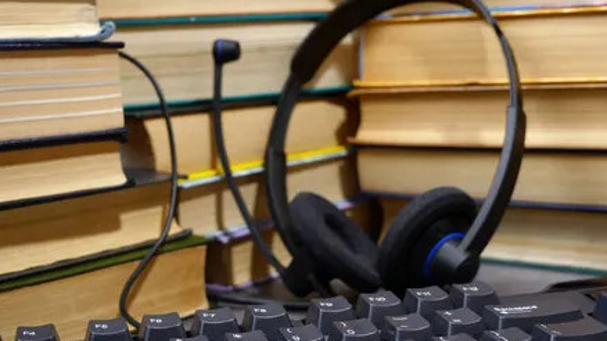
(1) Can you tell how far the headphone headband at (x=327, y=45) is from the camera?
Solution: 699 millimeters
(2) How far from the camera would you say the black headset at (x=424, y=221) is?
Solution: 599 millimeters
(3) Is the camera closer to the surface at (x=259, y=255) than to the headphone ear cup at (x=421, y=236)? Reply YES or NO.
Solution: NO
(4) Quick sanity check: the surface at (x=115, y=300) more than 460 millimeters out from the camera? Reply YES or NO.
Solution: YES
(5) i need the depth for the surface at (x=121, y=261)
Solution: 620 millimeters
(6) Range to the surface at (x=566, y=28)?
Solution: 658 millimeters
